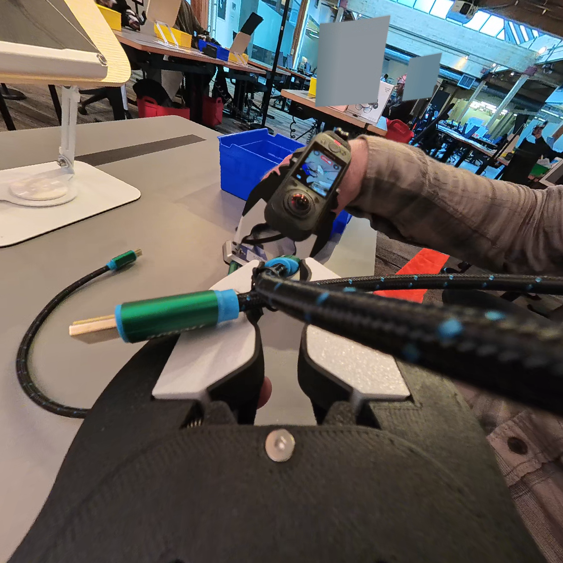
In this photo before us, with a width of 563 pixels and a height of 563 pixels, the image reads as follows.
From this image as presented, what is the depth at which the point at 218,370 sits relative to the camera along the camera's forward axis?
2.68 inches

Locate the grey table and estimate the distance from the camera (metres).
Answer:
(170, 195), 0.453 metres

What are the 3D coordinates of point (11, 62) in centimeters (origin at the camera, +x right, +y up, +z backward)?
(-26.9, 21.8, -23.5)

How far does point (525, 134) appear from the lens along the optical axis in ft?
14.514

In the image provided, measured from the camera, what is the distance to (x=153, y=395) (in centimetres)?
6.2

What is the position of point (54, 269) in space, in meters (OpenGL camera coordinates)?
(-0.265, 0.014, -0.276)

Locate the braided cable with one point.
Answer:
(381, 317)

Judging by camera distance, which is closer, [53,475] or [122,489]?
[122,489]

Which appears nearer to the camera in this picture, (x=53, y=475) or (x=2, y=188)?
(x=53, y=475)

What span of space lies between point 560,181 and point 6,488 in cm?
213.6

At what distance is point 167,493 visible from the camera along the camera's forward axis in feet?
0.140

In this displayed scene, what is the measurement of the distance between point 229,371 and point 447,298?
43.0cm

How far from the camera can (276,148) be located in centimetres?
61.3

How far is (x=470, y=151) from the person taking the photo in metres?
4.571

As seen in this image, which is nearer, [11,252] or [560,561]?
[560,561]

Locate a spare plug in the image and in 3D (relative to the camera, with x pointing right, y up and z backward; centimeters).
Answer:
[123, 259], at (-19.4, 2.7, -29.1)

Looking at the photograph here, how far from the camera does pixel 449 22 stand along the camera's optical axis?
487.0 centimetres

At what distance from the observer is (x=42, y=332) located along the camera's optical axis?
0.225m

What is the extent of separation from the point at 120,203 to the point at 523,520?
58.6 centimetres

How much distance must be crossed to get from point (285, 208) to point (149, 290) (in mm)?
205
